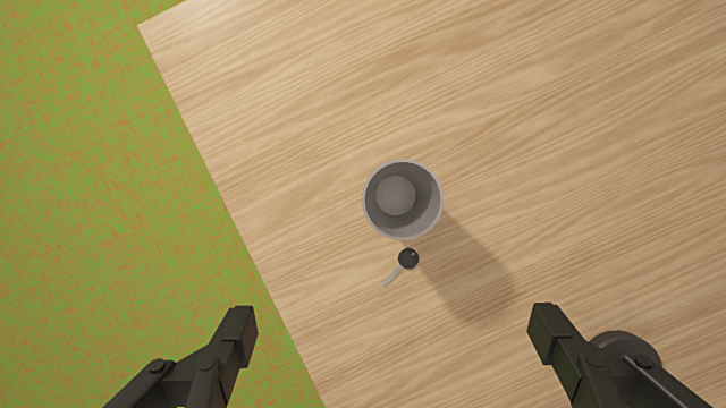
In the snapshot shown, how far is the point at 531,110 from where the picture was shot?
1.506 feet

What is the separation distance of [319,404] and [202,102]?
995 mm

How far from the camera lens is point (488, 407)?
18.96 inches

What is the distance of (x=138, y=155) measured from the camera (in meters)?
1.12

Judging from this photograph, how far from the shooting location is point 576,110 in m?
0.46

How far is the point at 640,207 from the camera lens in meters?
0.46

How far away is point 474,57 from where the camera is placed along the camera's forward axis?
0.46m

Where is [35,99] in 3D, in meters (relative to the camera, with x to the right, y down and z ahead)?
(-0.943, -0.302, 1.118)

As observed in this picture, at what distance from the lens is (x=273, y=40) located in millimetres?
461

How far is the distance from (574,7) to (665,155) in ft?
0.67

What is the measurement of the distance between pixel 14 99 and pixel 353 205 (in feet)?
4.02

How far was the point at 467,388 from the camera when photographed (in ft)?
1.58

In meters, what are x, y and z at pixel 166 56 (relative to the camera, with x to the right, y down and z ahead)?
(-0.236, -0.177, 0.465)

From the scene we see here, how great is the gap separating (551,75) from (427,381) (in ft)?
1.31
